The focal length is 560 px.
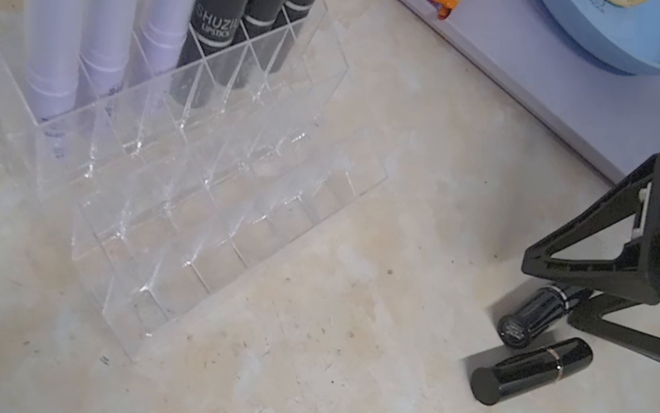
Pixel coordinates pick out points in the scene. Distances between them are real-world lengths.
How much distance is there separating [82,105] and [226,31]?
2.39 inches

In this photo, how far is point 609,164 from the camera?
425mm

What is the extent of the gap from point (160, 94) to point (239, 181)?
66 millimetres

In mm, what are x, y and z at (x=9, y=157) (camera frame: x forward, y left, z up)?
(230, 137, 20)

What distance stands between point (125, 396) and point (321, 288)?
11.0 centimetres

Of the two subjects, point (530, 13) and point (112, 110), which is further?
point (530, 13)

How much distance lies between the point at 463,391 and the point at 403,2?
0.772ft

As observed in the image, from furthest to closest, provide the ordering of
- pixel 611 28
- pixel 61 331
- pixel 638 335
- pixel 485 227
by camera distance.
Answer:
1. pixel 611 28
2. pixel 485 227
3. pixel 638 335
4. pixel 61 331

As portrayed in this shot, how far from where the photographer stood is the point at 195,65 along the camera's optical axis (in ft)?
0.75

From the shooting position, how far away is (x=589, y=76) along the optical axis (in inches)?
18.68

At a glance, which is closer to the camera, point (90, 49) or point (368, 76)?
point (90, 49)

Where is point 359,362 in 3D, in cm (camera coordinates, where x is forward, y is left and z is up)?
(27.3, -1.4, -7.3)

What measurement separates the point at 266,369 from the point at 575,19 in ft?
1.12

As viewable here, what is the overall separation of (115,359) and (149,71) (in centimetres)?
10.8

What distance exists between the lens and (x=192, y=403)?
0.728 feet

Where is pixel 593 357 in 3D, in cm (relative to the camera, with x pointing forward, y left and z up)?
(33.5, -14.9, -8.4)

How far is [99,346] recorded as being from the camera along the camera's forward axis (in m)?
0.21

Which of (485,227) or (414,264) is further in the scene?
(485,227)

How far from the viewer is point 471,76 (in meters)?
0.41

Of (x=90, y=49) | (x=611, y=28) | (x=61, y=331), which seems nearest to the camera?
(x=90, y=49)

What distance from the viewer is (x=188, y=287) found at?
244mm

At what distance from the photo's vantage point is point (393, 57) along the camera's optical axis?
38.2 centimetres

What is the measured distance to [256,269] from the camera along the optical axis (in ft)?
0.87
